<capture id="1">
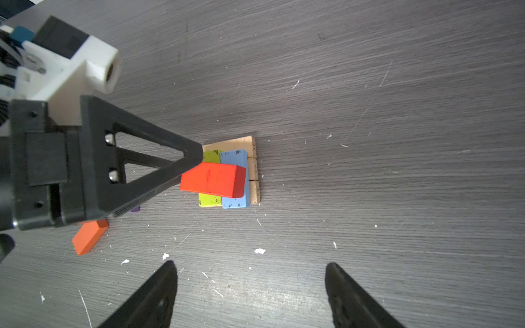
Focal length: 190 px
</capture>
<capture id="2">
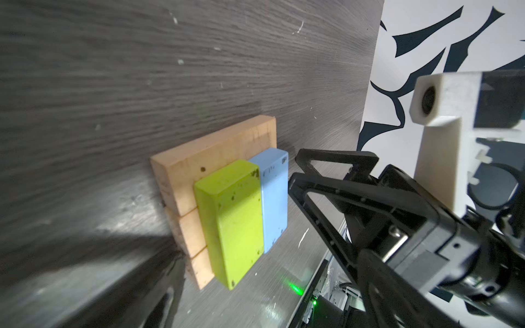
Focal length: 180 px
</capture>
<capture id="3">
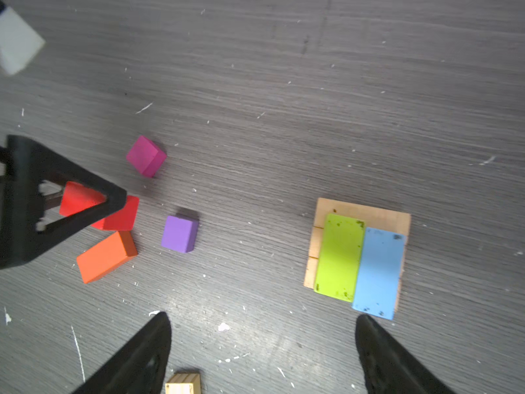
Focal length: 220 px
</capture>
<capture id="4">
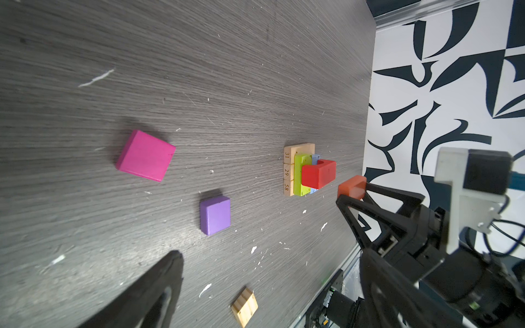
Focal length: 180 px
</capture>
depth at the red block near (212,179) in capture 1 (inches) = 7.0
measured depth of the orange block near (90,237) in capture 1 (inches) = 11.0
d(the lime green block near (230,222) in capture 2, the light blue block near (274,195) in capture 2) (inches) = 1.4
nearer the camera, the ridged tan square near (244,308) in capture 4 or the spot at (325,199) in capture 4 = ridged tan square near (244,308) in capture 4
